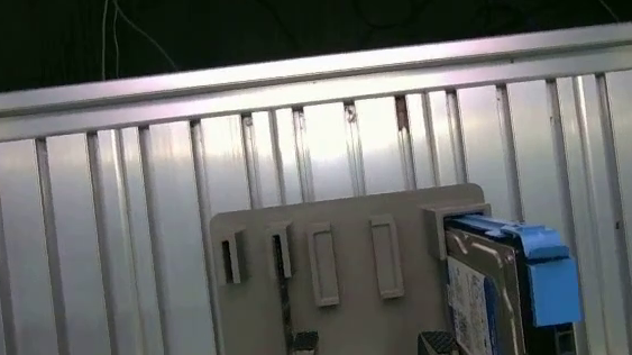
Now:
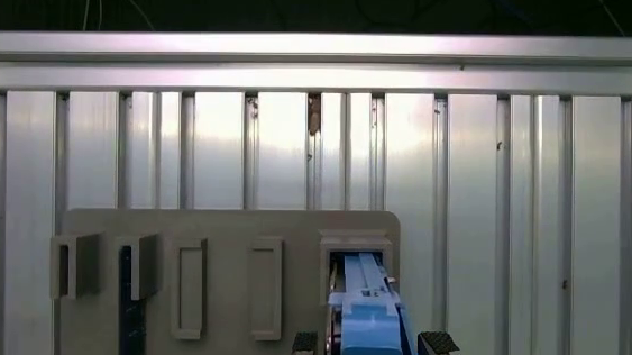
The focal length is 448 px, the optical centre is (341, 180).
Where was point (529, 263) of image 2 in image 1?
[588, 211]
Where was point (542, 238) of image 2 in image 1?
[596, 189]
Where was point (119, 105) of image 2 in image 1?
[241, 124]
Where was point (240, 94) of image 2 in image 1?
[340, 104]
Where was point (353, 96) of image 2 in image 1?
[430, 94]
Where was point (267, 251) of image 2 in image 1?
[384, 225]
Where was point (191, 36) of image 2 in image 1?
[294, 62]
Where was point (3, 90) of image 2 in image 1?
[146, 124]
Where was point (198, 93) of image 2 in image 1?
[305, 108]
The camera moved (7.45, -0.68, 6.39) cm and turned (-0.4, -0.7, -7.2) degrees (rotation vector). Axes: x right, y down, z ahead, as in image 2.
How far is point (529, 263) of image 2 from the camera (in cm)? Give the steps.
Match in image 1: (588, 211)
Lens distortion: small
With the camera's turn undone = (588, 211) rotated by (0.4, 0.7, 7.2) degrees = (589, 239)
Shift in x = 589 − 529 = 60 px
Pixels from centre = 589 − 341 = 248 px
Depth = (focal length × move right − pixels from centre × move ahead) / shift = (448 × 7.45 − 248 × 6.39) / 60 = (3337.6 − 1584.72) / 60 = 1752.88 / 60 = 29.2 cm
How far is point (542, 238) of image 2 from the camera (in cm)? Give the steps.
Match in image 1: (596, 189)
Lens distortion: small
With the camera's turn undone = (596, 189) rotated by (0.4, 0.7, 7.2) degrees = (600, 218)
Shift in x = 600 − 542 = 58 px
Pixels from centre = 600 − 341 = 259 px
Depth = (focal length × move right − pixels from centre × move ahead) / shift = (448 × 7.45 − 259 × 6.39) / 58 = (3337.6 − 1655.01) / 58 = 1682.59 / 58 = 29.0 cm
